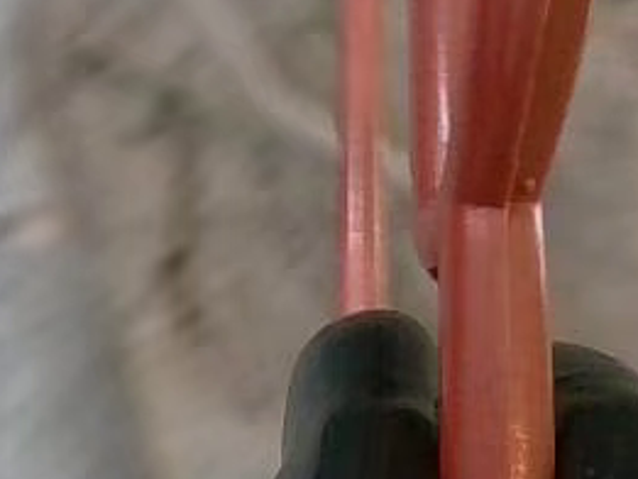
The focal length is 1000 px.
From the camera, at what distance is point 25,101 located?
966mm

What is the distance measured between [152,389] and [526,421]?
784 millimetres

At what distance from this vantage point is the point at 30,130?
0.948 meters

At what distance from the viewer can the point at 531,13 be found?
67mm

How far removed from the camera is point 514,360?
68mm

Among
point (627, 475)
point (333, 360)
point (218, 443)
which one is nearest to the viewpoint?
point (627, 475)

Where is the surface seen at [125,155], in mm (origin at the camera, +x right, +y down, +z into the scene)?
(-178, -77, 945)

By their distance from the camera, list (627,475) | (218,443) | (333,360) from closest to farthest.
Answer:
1. (627,475)
2. (333,360)
3. (218,443)

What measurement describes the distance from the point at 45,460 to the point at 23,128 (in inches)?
12.85

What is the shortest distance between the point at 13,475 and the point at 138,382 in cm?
12.1

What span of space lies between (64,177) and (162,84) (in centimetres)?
14.3

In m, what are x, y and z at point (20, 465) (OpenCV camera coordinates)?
(-0.231, 0.177, 0.780)

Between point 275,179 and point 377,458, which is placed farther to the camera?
point 275,179

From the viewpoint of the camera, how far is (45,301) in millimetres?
859

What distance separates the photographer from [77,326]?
2.791ft

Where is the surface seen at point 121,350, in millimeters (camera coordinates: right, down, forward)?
(-165, 95, 843)

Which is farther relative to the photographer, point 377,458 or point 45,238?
point 45,238

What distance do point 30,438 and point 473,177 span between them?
776mm

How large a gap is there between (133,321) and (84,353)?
0.048 metres

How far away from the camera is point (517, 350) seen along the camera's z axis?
68 millimetres

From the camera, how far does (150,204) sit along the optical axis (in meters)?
0.918

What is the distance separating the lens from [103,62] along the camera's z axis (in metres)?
1.004

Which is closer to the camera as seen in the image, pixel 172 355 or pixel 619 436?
pixel 619 436
